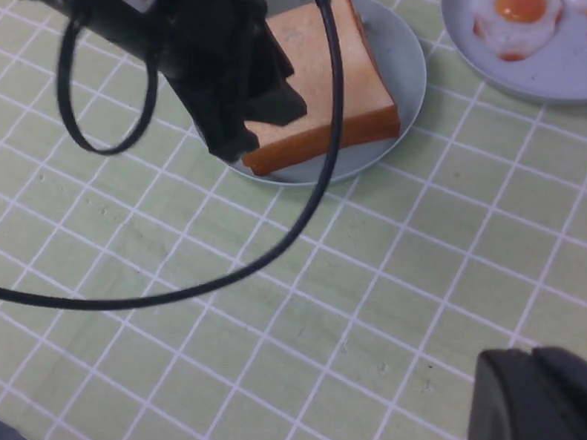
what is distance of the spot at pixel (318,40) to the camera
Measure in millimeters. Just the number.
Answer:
521
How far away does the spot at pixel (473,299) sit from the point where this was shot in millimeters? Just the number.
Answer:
459
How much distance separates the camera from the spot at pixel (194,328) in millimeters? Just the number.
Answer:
479
